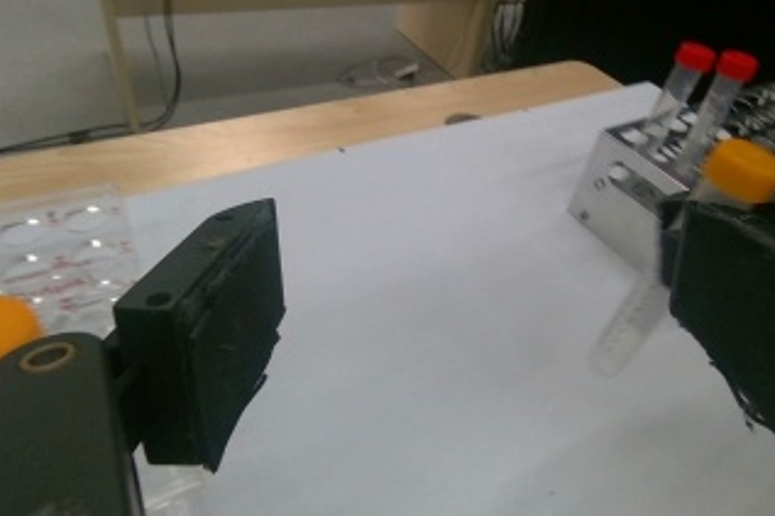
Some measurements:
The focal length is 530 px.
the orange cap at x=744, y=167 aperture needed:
0.021m
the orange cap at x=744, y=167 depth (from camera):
0.157m
